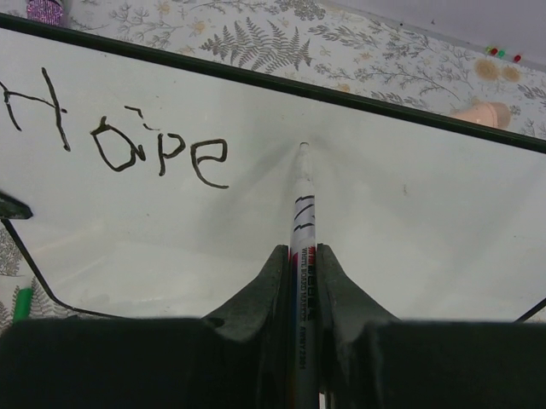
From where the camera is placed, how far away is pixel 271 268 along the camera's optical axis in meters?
0.112

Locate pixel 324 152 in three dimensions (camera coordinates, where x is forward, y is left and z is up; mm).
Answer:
(202, -29, 29)

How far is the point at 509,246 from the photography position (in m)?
0.227

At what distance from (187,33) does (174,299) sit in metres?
0.380

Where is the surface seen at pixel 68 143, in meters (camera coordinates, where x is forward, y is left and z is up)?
(0.227, 0.120, 0.036)

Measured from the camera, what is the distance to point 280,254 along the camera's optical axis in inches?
4.99

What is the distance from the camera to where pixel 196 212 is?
0.253 meters

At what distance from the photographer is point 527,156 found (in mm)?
180

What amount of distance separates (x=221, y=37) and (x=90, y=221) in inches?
14.26

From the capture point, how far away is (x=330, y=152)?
20.1 centimetres

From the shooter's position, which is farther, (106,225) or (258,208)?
(106,225)

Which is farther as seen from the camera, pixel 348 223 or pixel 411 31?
pixel 411 31

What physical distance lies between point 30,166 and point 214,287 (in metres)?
0.158

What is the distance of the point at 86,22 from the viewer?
0.530 metres

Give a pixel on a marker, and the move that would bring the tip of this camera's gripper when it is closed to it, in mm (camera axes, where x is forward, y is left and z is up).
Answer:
(303, 201), offset (-9, 1, 21)

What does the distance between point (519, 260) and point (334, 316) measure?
22.2 cm

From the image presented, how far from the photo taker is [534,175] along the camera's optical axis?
18.7cm

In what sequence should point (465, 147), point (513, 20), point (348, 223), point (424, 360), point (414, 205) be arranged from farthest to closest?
point (513, 20)
point (348, 223)
point (414, 205)
point (465, 147)
point (424, 360)
